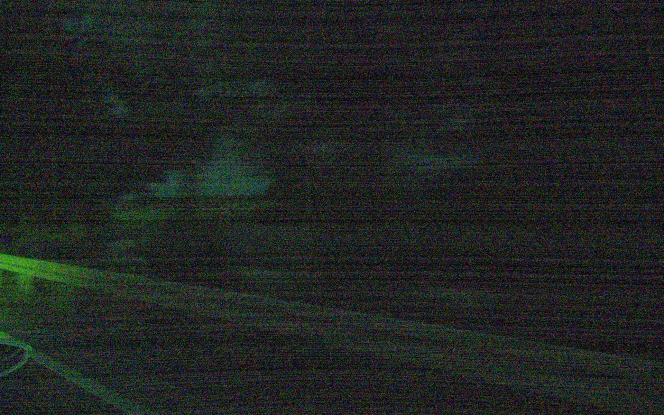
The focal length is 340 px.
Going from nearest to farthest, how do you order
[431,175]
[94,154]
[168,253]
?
1. [431,175]
2. [168,253]
3. [94,154]

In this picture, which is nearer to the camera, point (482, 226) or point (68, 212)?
point (482, 226)

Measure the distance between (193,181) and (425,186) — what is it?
5.80m

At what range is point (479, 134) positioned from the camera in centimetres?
424

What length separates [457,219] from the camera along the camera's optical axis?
14.9 feet

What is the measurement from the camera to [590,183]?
11.9ft

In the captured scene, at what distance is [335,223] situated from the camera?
5.65 m

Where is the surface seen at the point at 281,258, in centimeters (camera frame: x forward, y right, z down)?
(1563, -233, 196)

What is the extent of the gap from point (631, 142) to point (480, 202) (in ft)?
5.25

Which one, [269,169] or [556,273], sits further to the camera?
[269,169]

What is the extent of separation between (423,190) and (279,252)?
1219 cm

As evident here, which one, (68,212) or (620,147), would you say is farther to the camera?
(68,212)

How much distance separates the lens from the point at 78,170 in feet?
35.9

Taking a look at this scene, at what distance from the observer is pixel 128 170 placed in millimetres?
10107

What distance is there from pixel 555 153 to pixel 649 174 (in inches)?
35.9

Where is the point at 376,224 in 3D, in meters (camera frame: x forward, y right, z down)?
(4.80, 0.63, 0.15)

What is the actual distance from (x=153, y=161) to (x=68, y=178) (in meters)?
4.96

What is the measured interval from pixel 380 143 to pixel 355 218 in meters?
1.29

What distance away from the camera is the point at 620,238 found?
350cm

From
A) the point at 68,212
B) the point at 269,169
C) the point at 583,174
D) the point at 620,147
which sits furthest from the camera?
the point at 68,212

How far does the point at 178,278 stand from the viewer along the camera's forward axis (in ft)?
25.5

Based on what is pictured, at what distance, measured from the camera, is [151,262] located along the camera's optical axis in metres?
8.01

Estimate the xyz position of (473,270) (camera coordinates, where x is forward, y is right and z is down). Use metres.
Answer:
(4.62, 1.92, 0.74)
